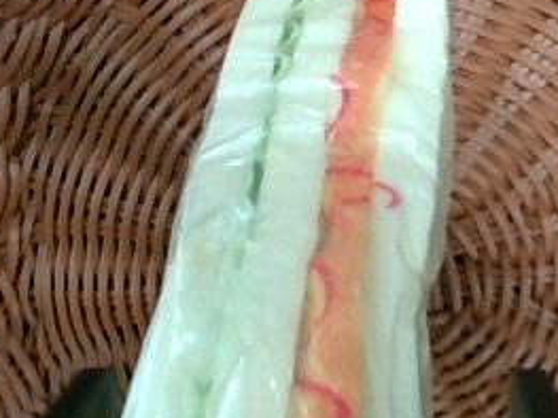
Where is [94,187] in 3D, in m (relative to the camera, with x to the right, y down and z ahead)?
(-0.053, -0.007, 0.247)

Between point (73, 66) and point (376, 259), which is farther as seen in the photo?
point (73, 66)

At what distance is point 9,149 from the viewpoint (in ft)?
0.80

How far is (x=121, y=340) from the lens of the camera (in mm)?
256

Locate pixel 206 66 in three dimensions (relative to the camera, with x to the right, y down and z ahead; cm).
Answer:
(-2.0, -4.0, 23.3)

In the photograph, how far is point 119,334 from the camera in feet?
0.84

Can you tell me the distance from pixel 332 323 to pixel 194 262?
28 millimetres

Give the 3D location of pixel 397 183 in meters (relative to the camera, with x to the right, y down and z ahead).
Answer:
(0.023, -0.005, 0.156)

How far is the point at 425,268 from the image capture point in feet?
0.50

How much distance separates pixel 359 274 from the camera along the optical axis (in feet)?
0.47

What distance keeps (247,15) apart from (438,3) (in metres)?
0.05

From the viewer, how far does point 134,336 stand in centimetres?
25.3

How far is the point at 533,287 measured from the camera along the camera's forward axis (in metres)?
0.23

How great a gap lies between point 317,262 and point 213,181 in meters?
0.03

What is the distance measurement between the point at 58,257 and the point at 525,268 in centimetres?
13.6

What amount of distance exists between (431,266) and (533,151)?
8.1cm

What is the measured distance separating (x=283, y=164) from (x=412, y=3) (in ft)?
0.18

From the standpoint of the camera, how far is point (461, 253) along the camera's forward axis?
0.773 feet

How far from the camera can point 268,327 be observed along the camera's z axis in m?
0.14
